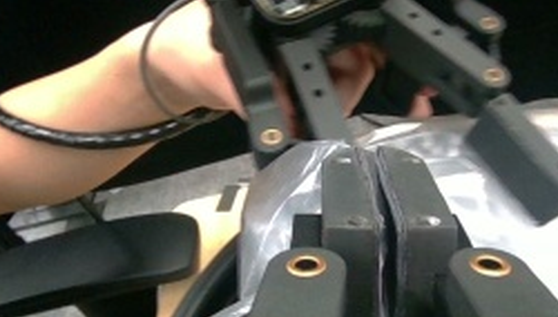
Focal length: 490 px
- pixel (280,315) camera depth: 6 cm
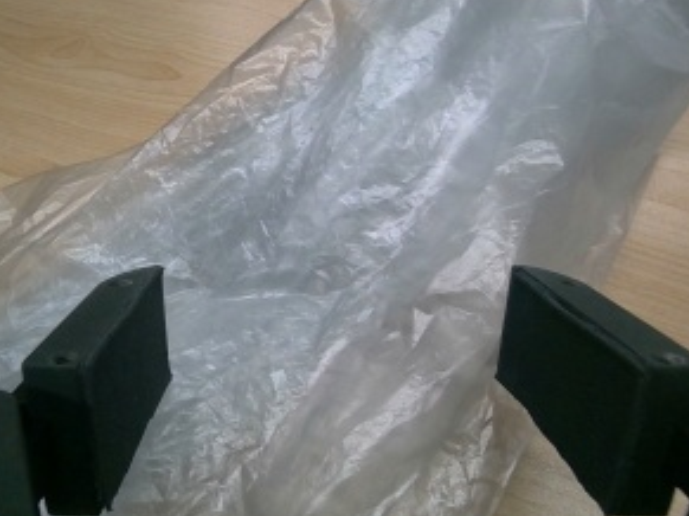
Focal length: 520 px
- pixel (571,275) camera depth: 13 cm
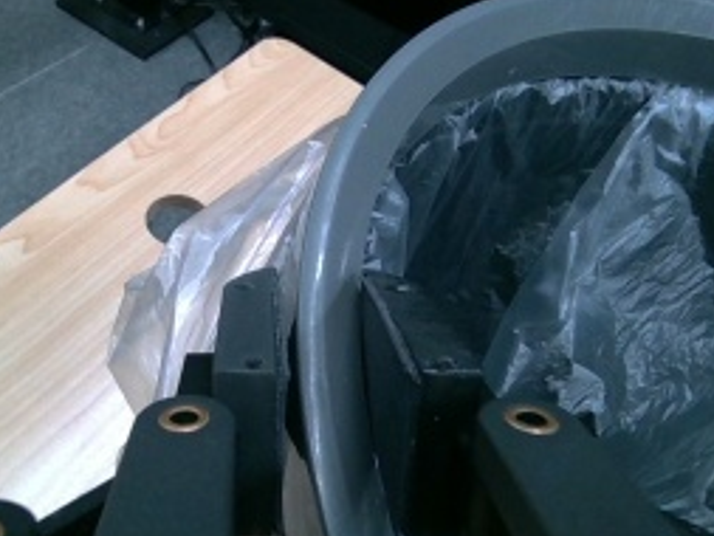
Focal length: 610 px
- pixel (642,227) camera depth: 22 cm
